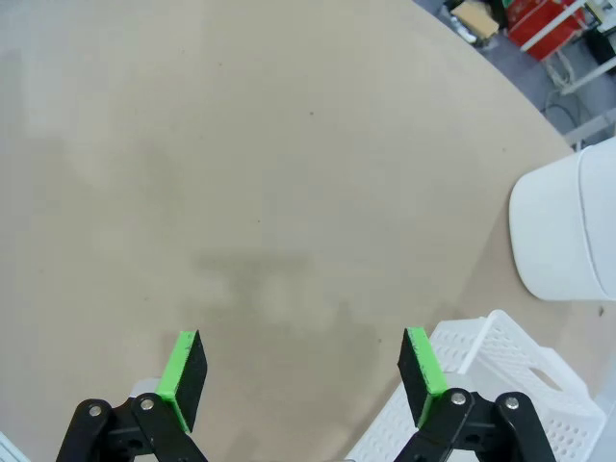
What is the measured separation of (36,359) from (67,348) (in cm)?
3.5

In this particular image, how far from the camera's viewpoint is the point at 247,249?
0.809 feet

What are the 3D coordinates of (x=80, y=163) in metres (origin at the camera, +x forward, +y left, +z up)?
(0.229, 0.179, 0.060)

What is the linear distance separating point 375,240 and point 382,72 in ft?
0.509

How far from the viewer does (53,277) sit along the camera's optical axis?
21.5 cm

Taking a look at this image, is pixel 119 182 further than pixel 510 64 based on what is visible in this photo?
No

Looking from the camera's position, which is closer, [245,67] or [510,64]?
[245,67]

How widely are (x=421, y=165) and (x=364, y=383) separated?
184 mm

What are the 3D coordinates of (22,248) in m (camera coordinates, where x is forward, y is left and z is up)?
(0.211, 0.227, -0.007)

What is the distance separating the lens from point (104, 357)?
8.50 inches

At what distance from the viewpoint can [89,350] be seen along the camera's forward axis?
0.702 ft

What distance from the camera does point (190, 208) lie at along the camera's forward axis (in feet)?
0.796

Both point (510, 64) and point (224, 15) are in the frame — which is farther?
point (510, 64)

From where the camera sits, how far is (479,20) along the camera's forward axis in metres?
1.346

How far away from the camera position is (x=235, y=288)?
9.51 inches

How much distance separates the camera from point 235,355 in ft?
0.772

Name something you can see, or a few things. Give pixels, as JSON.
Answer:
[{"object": "white mesh basket", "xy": [554, 415]}]

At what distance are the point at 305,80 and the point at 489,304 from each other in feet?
0.827
